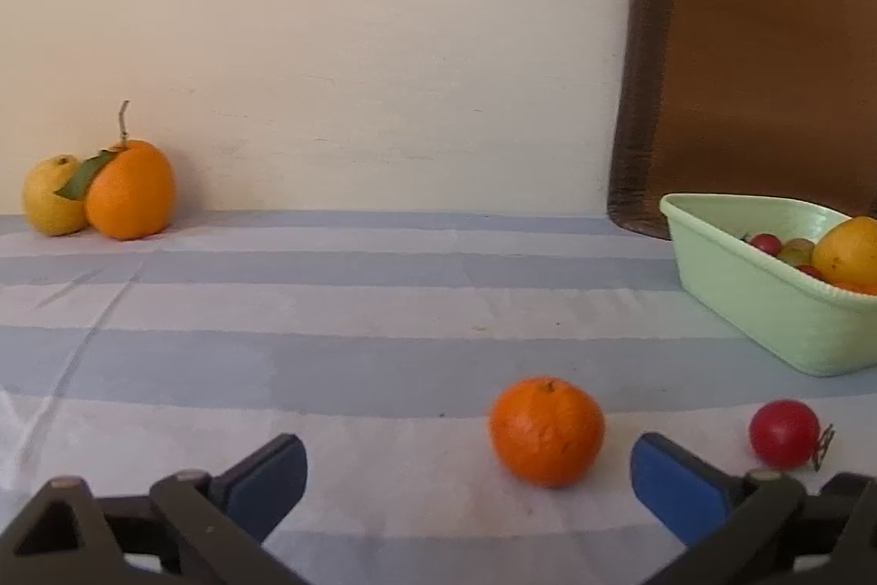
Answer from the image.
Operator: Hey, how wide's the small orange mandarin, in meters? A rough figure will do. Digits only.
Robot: 0.04
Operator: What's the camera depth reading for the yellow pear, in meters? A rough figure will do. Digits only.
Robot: 0.36
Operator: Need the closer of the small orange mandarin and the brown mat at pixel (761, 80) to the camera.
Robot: small orange mandarin
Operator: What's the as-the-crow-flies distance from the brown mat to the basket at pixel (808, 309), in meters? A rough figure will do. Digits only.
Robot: 0.34
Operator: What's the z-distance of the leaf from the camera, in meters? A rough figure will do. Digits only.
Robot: 0.36
